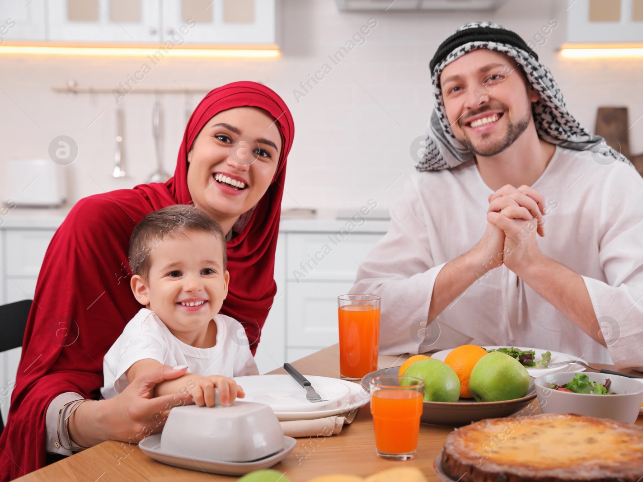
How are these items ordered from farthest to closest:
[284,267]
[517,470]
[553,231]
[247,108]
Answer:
[284,267] > [553,231] > [247,108] > [517,470]

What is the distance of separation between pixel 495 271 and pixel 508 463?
104 centimetres

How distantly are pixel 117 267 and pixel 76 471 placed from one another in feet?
1.82

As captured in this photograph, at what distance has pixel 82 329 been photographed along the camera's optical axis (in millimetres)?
1132

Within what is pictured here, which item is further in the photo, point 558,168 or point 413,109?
point 413,109

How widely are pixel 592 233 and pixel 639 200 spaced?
138mm

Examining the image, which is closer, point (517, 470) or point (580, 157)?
point (517, 470)

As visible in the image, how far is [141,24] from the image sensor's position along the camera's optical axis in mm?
2860

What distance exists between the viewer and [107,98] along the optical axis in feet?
10.6

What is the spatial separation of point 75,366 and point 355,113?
7.69 ft

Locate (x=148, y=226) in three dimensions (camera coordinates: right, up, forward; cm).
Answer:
(-31, 3, 108)

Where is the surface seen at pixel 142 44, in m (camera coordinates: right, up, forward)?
(-0.90, 0.98, 2.96)

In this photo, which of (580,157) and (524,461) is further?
(580,157)

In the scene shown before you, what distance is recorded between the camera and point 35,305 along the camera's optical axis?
118 centimetres

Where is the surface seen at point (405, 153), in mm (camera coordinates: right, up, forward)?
(453, 470, 3158)

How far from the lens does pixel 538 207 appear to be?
131 centimetres

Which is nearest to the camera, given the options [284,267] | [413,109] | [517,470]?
[517,470]

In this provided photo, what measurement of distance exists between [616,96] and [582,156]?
175 cm

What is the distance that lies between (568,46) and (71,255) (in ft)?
8.65

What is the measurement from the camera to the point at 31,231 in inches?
103

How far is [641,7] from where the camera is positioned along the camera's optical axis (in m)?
2.71

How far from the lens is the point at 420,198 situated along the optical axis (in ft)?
5.48

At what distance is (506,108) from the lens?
1537 mm
